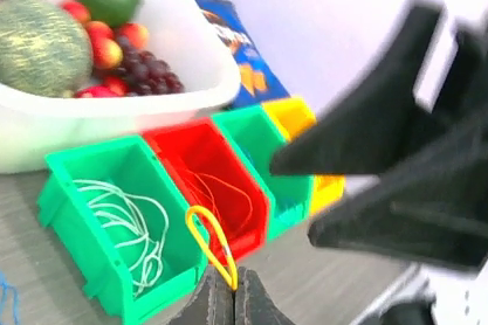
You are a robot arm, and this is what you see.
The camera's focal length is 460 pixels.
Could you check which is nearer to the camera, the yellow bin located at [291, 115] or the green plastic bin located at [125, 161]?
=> The green plastic bin
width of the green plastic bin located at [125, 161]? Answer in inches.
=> 5.1 in
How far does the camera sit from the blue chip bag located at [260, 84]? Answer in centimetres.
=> 84.2 cm
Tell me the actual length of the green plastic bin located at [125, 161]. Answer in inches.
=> 7.2 in
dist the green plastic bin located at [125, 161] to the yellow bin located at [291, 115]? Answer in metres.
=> 0.349 m
